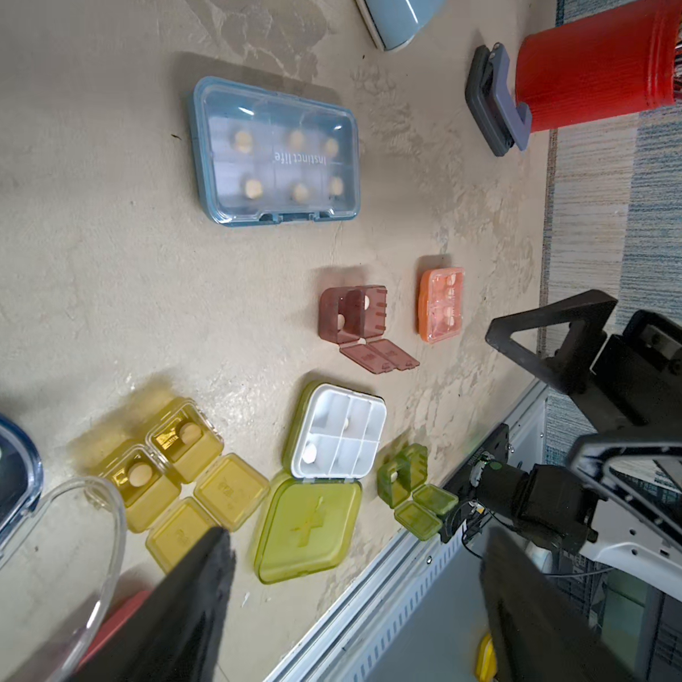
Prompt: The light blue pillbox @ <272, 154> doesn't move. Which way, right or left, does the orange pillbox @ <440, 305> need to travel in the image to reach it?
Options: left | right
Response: left

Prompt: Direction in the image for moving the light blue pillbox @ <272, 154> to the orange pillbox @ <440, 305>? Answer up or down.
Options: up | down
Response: down

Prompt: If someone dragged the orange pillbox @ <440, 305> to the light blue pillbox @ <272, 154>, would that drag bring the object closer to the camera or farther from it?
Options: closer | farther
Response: closer

